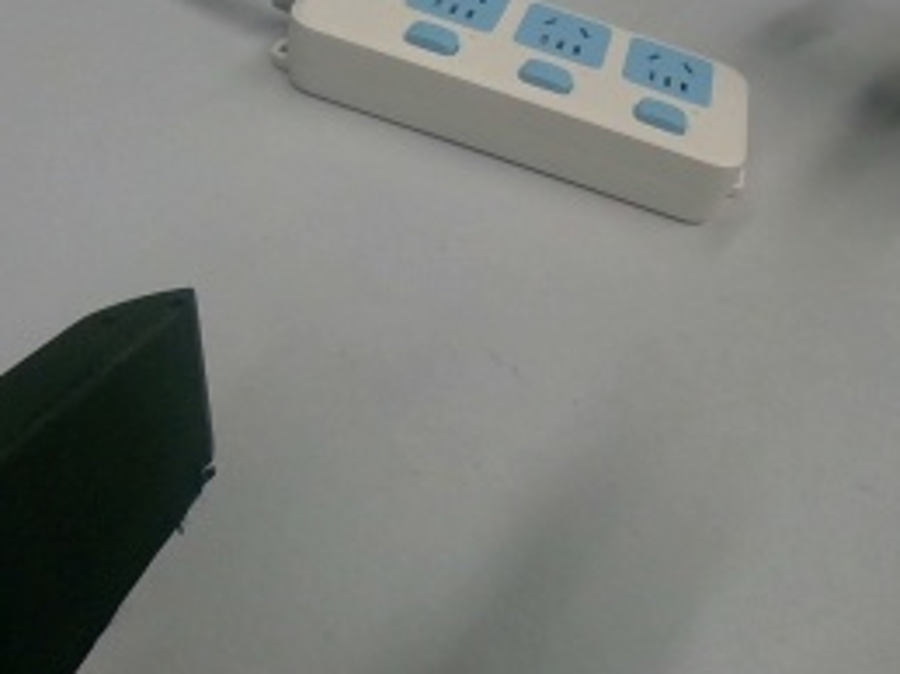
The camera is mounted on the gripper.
What does the power strip at [446, 53] measure lengthwise? [centimetres] Tell me briefly.
About 16.5 cm.
